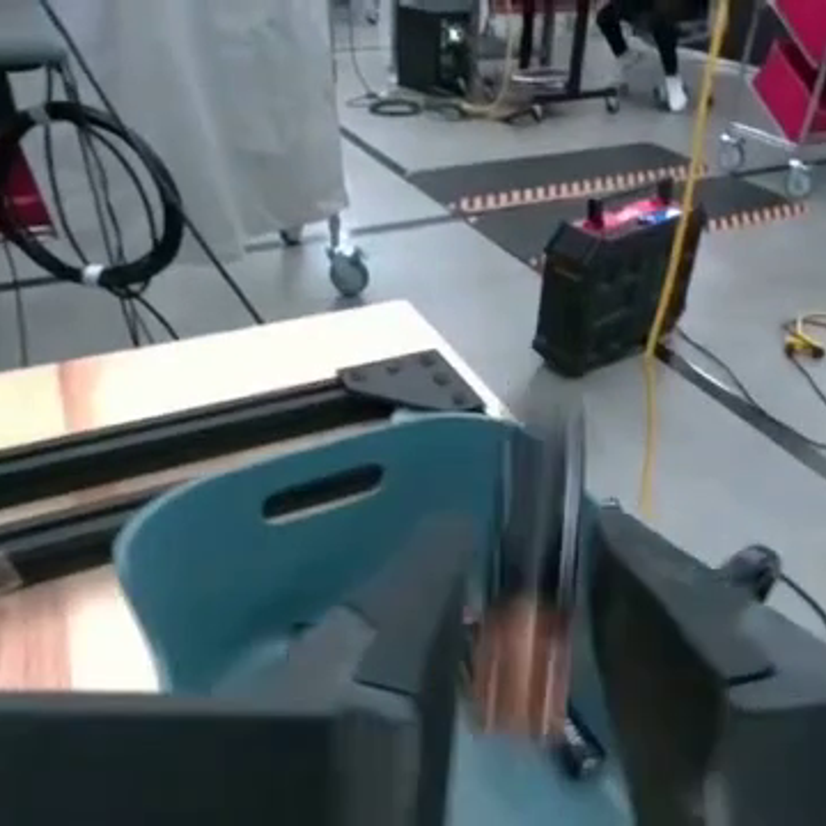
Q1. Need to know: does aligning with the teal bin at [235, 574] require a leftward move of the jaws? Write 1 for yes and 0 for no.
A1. 1

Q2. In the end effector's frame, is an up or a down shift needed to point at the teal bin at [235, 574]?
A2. Move down.

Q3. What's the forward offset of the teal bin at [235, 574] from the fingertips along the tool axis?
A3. 12.7 cm from the fingertips.

